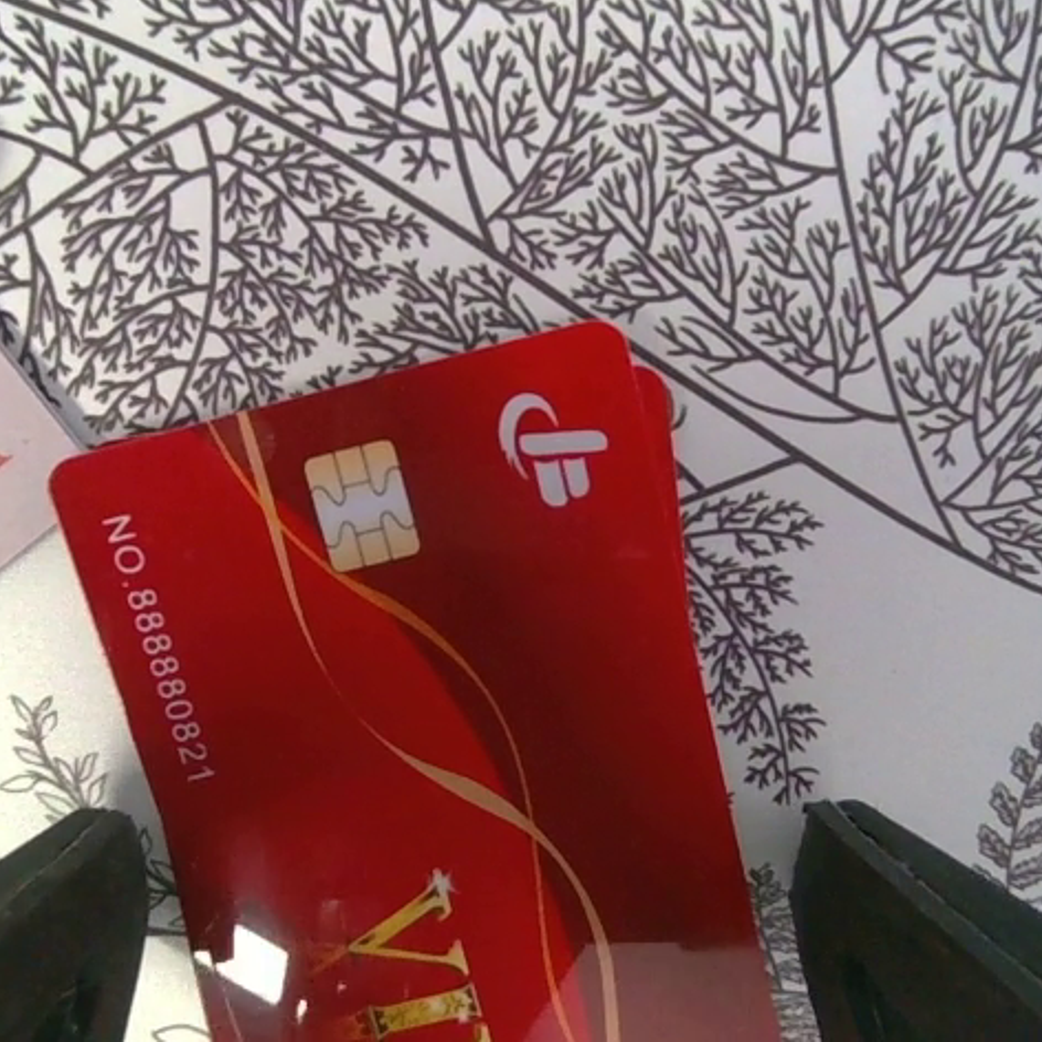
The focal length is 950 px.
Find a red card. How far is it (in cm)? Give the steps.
Location: (380, 566)
Edges: (165, 813), (699, 675)
Size in the image = √((699 − 165)² + (813 − 675)²) = 552 px
Real size ≈ 5.4 cm
Distance = focal length × real size / size in the image = 950 × 5.4 / 552 = 9.3 cm
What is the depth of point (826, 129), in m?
0.084
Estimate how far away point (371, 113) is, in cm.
8.5
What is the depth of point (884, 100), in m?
0.084
